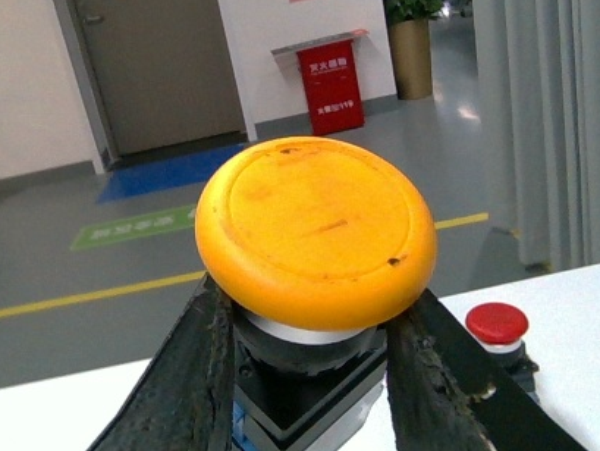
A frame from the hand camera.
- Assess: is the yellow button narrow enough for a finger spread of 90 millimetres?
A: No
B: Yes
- B
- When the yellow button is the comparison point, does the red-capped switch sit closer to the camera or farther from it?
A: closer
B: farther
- B
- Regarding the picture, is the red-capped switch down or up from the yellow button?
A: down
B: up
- A
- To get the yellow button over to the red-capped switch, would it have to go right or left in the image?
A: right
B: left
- A
